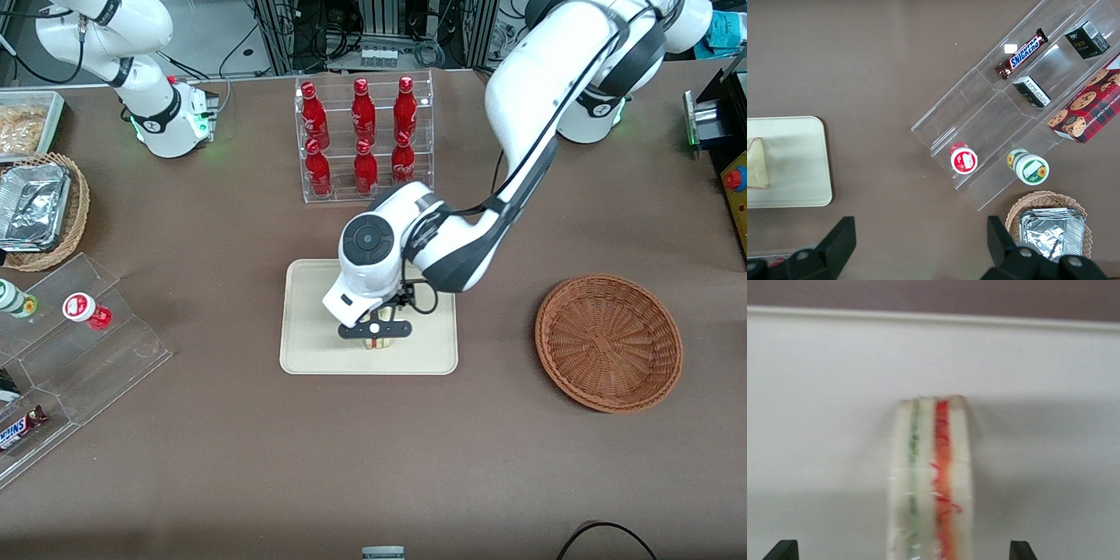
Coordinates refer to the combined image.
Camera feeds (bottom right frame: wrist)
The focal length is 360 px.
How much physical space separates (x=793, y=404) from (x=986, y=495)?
0.161m

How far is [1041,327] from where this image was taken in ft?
0.834

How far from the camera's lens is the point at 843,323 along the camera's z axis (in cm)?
25.4

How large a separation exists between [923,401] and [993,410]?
0.053m

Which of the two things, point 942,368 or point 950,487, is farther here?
point 942,368

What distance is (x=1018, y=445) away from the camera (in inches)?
10.67

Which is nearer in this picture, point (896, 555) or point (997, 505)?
point (896, 555)

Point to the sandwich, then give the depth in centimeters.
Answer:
[931, 509], 19.6 centimeters

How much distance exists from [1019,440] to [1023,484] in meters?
0.035

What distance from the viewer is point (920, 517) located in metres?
0.196

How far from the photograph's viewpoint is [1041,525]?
0.931 feet

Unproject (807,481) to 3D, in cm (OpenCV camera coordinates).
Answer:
(-9.8, 4.8, 27.7)

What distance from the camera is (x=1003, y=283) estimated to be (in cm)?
24.9

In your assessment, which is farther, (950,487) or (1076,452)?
(1076,452)

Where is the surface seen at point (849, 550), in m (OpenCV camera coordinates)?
(-0.069, 0.106, 0.289)

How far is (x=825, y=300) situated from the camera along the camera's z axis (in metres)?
0.252

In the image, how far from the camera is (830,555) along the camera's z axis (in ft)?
0.952

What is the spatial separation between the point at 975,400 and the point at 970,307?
0.066 meters
